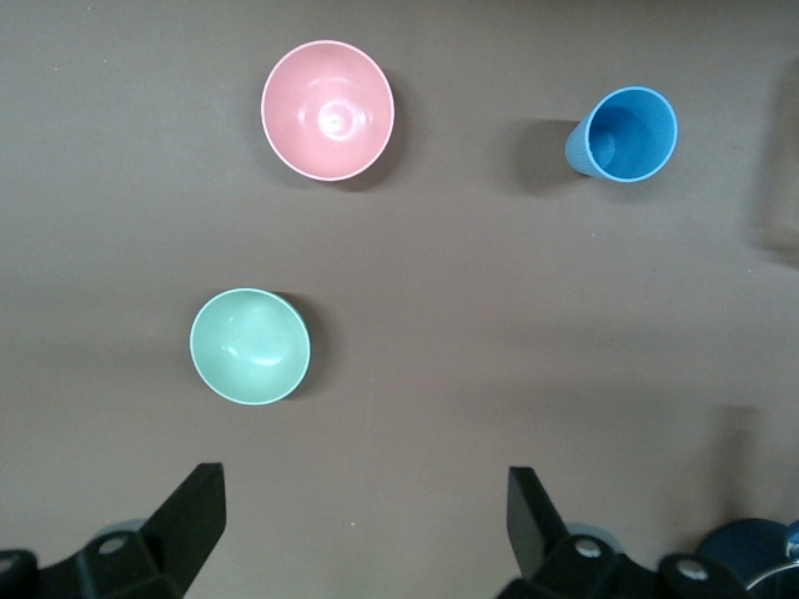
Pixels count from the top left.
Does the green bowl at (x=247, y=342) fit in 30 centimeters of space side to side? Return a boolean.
true

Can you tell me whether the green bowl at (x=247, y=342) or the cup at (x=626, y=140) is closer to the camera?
The cup, by the look of it.

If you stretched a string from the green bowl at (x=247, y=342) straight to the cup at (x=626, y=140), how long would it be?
That's roughly 0.48 meters.

